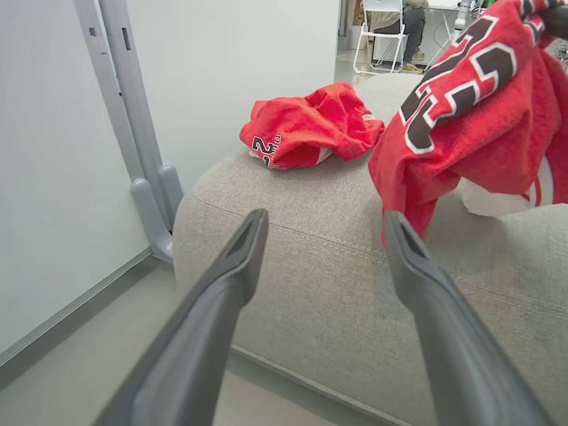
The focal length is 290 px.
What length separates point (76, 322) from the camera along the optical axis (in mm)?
620

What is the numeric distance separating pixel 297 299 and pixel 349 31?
437.9 centimetres

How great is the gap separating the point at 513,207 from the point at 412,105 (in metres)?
0.138

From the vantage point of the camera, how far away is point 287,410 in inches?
18.24

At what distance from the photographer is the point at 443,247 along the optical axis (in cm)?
26.7

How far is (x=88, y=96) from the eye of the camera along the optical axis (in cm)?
51.6

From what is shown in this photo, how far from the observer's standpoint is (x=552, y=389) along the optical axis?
0.703 feet

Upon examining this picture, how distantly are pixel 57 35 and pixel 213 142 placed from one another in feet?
1.249

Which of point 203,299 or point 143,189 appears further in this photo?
point 143,189

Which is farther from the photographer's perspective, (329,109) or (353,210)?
(329,109)

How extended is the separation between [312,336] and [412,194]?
220mm

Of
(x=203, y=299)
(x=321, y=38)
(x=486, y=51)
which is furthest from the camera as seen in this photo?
(x=321, y=38)

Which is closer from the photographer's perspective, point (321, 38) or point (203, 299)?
point (203, 299)

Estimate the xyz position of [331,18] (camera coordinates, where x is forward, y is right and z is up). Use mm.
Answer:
(1131, 190, 771)

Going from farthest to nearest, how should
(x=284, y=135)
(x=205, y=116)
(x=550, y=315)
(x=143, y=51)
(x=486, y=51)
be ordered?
(x=205, y=116) > (x=143, y=51) > (x=284, y=135) > (x=550, y=315) > (x=486, y=51)

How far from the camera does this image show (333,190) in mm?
346

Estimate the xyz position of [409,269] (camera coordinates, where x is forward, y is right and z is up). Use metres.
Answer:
(0.084, 0.039, -0.017)

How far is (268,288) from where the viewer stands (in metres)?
0.340

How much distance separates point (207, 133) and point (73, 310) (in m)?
0.488

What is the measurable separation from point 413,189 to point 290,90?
937 millimetres

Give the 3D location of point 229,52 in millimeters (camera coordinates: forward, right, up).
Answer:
(754, -134, 406)

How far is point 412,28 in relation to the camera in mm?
2725

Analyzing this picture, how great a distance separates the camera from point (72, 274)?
568 mm
